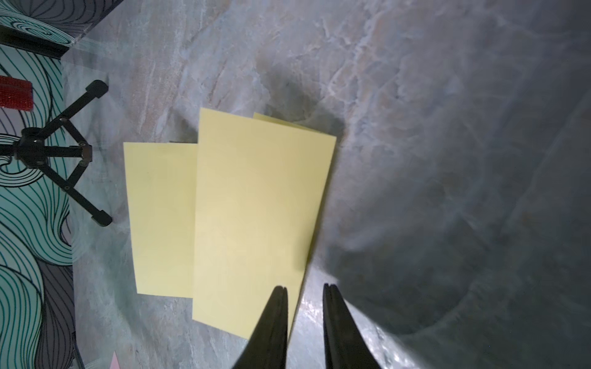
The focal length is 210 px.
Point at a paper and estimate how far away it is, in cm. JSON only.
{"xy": [161, 165], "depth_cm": 14.3}
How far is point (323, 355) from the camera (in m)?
0.107
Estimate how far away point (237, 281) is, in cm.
12.1
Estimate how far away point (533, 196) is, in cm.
6.2
